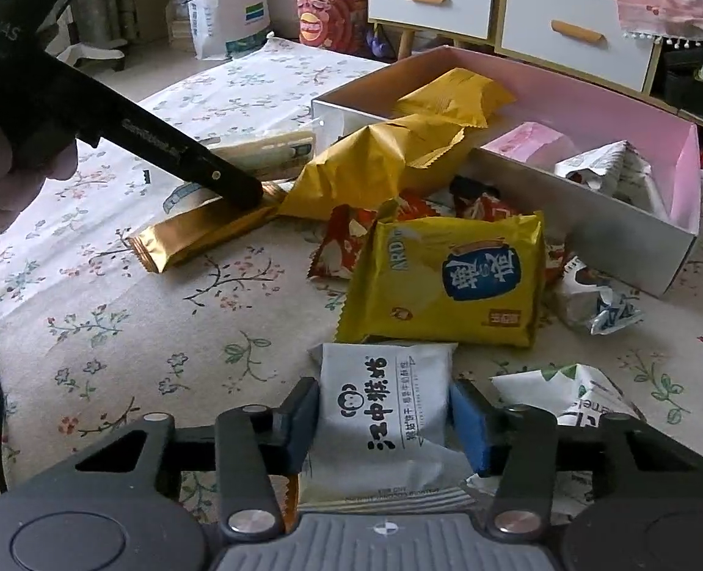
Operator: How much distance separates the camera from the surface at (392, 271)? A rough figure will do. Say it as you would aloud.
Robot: eighteen centimetres
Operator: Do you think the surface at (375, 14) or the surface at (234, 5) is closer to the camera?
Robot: the surface at (375, 14)
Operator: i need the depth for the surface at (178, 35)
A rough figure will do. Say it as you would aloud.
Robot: one hundred sixty-seven centimetres
